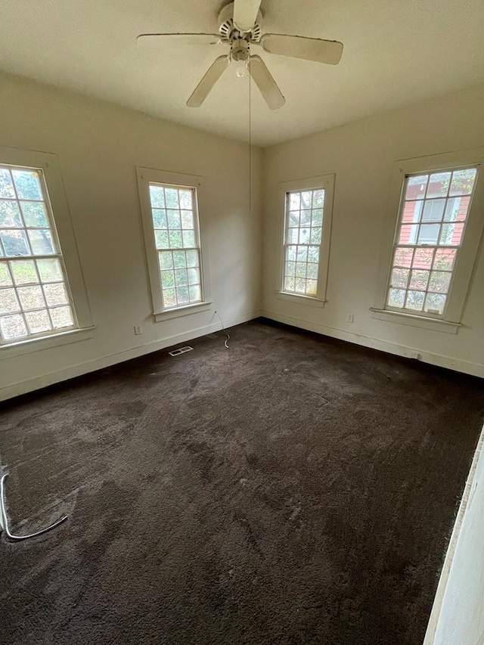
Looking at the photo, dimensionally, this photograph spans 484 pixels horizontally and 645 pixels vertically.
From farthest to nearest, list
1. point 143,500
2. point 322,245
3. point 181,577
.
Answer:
1. point 322,245
2. point 143,500
3. point 181,577

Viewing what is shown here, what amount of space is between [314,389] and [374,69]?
279 cm

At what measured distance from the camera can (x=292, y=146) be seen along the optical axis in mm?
3672

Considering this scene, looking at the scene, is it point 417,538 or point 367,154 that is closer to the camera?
point 417,538

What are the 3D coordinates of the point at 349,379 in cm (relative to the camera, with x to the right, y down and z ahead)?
(116, 62, 274)

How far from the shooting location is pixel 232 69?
2.06 m

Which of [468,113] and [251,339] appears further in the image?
[251,339]

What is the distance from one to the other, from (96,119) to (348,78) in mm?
2372

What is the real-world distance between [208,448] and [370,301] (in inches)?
107

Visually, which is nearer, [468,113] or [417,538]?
[417,538]

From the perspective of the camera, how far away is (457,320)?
2.73 metres

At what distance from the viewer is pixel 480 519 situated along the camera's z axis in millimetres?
815

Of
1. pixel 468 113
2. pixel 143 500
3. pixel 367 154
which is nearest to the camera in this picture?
pixel 143 500

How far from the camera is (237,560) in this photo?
122 centimetres

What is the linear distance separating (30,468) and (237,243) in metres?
3.51

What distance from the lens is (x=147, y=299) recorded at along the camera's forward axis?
3244 millimetres

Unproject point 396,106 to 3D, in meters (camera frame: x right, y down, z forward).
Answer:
(1.62, -2.26, 2.67)

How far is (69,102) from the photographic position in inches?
92.5

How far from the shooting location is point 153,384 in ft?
8.88

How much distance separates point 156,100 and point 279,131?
1606mm

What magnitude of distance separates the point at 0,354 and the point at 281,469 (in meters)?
2.68

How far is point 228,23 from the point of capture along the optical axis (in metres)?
1.55

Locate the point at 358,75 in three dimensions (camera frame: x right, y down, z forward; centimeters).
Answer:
(98, -207, 213)
